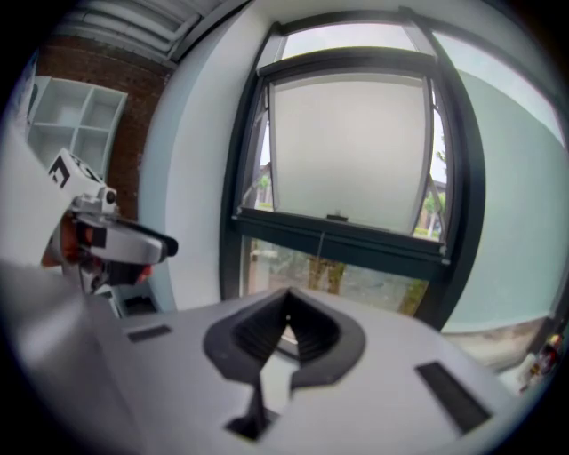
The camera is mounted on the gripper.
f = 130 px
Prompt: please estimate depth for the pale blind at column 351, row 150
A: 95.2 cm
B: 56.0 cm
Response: B: 56.0 cm

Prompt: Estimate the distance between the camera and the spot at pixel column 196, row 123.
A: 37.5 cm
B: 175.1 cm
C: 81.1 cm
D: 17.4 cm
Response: A: 37.5 cm

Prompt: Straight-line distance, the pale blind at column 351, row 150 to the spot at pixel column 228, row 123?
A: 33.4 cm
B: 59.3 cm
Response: B: 59.3 cm

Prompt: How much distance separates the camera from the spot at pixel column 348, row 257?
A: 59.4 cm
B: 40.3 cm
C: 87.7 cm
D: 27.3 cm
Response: B: 40.3 cm

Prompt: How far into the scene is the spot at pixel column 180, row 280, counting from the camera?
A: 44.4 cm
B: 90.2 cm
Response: A: 44.4 cm

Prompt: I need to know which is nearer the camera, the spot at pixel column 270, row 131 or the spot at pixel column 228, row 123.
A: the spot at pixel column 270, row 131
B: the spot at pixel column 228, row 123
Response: B: the spot at pixel column 228, row 123

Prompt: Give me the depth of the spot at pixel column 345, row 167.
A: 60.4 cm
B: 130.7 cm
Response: A: 60.4 cm

